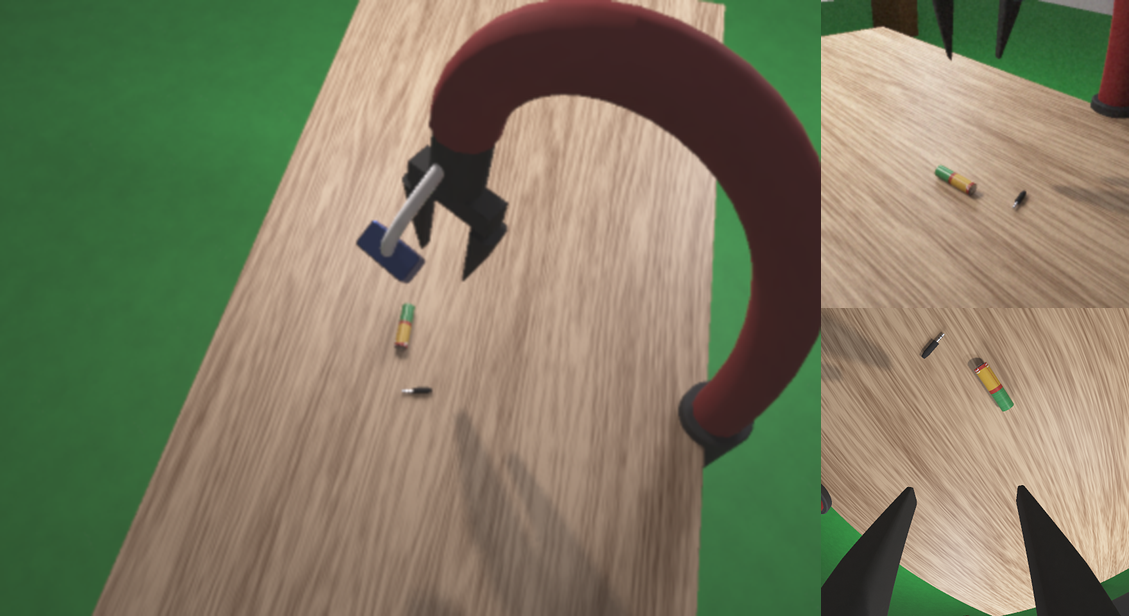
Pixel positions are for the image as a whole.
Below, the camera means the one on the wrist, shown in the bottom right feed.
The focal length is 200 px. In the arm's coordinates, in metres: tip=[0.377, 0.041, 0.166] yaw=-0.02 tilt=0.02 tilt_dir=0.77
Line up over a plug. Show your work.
Plug: pixel (931, 347)
Where the gripper would land: (971, 412)
Error right in the image: about -0.045 m
Error up in the image: about 0.090 m
Image right, in the arm's axes = (cos(yaw), sin(yaw)) = (cos(-0.02), sin(-0.02)) = (1.000, -0.020)
Image up, in the arm's axes = (-sin(yaw), cos(yaw)) = (0.020, 1.000)
Move = error right * image right + error up * image up = -0.045 * (1.000, -0.020) + 0.090 * (0.020, 1.000) = (-0.043, 0.091) m
Target = tip + move = (0.377, 0.041) + (-0.043, 0.091) = (0.334, 0.132) m
Distance to move = sqrt((-0.043)^2 + 0.091^2) = 0.101 m
Already lined up (within 0.02 m)? 0.101 >= 0.02, so no
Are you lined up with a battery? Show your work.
Battery: pixel (994, 386)
Where the gripper would land: (971, 412)
Error right in the image: about 0.029 m
Error up in the image: about 0.038 m
Image right, in the arm's axes = (cos(yaw), sin(yaw)) = (cos(-0.02), sin(-0.02)) = (1.000, -0.020)
Image up, in the arm's axes = (-sin(yaw), cos(yaw)) = (0.020, 1.000)
Move = error right * image right + error up * image up = 0.029 * (1.000, -0.020) + 0.038 * (0.020, 1.000) = (0.030, 0.037) m
Target = tip + move = (0.377, 0.041) + (0.030, 0.037) = (0.407, 0.078) m
Distance to move = sqrt(0.030^2 + 0.037^2) = 0.048 m
Lined up (within 0.02 m)? 0.048 >= 0.02, so no
